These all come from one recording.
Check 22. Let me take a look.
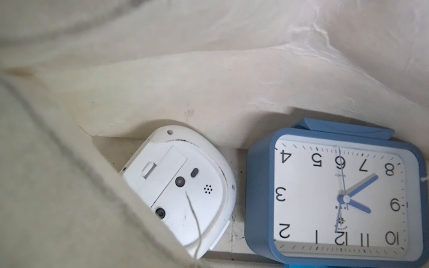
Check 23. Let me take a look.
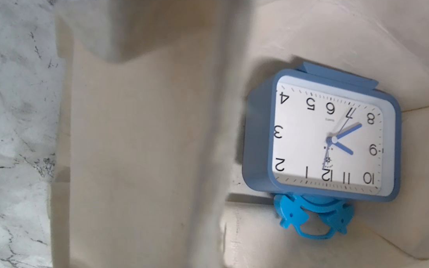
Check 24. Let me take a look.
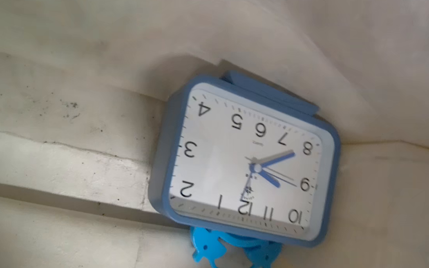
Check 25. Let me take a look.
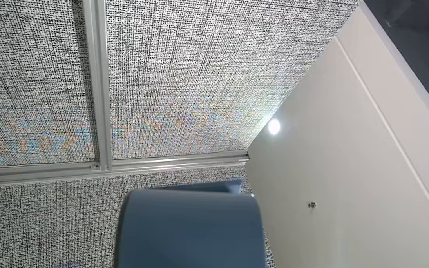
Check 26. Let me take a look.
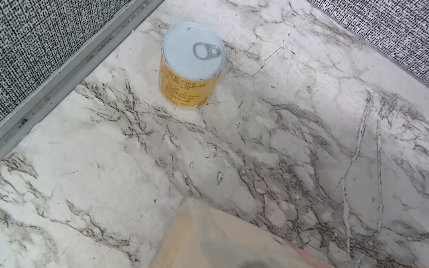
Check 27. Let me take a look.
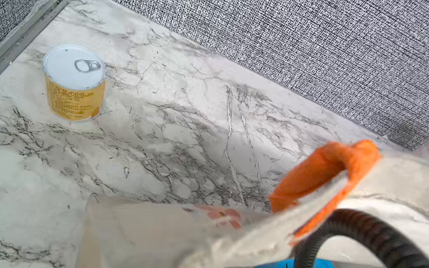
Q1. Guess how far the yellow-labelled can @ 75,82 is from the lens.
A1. 12.4 inches

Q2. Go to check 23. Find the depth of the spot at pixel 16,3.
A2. 8.3 inches

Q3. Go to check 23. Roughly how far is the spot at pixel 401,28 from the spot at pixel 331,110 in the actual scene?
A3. 2.7 inches

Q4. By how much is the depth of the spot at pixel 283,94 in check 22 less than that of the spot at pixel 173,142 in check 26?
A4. 4.7 inches

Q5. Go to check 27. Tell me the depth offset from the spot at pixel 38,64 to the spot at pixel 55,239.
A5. -4.6 inches

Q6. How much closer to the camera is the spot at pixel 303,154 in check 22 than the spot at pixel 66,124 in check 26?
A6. 2.9 inches

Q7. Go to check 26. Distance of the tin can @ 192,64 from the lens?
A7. 11.9 inches

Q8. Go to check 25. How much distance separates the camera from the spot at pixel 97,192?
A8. 27.9 inches

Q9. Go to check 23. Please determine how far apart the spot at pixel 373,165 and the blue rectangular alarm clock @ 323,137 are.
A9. 2.1 inches

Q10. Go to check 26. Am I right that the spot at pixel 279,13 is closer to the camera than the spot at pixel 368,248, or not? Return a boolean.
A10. False

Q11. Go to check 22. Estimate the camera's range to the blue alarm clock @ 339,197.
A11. 8.8 inches

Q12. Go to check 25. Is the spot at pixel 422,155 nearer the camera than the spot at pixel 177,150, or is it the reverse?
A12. The spot at pixel 177,150

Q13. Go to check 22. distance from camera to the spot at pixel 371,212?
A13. 9.1 inches

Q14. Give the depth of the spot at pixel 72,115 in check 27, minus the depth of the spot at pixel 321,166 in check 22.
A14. 4.5 inches

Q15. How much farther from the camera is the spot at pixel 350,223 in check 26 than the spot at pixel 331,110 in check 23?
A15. 4.2 inches

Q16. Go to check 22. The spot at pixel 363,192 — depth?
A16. 9.1 inches

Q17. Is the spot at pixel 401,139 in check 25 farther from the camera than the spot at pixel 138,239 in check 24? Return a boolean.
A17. True

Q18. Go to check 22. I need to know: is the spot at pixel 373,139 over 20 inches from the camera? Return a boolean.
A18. False

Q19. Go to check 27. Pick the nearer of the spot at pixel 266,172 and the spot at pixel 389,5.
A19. The spot at pixel 266,172

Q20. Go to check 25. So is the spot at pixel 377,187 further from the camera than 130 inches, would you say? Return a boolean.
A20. False

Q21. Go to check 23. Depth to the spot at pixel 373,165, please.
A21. 9.8 inches

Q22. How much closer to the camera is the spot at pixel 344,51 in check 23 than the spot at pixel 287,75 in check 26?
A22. 7.1 inches

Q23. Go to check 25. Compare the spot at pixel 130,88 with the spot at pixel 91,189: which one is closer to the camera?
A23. The spot at pixel 130,88

